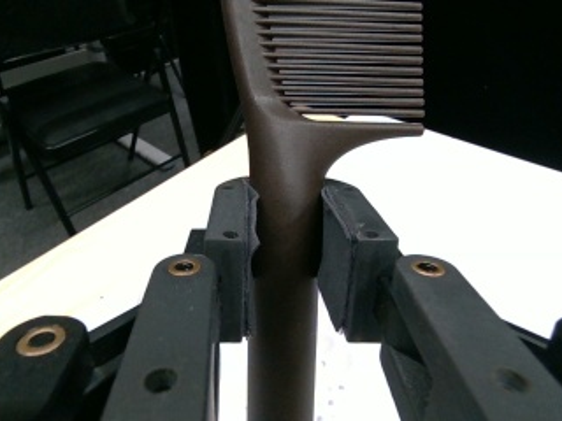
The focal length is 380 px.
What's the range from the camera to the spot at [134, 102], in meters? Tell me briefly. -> In camera coordinates, the spot at [134, 102] has a depth of 1.016 meters.
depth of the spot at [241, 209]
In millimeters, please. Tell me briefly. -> The camera sees the spot at [241, 209] at a depth of 89 millimeters.
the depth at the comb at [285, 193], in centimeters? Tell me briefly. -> The range from the camera to the comb at [285, 193] is 9.8 centimeters.
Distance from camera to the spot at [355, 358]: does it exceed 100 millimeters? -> yep
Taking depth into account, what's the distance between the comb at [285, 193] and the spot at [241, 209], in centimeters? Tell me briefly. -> The spot at [241, 209] lies at a distance from the comb at [285, 193] of about 1.4 centimeters.
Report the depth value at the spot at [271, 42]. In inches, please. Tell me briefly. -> The spot at [271, 42] lies at roughly 3.9 inches from the camera.
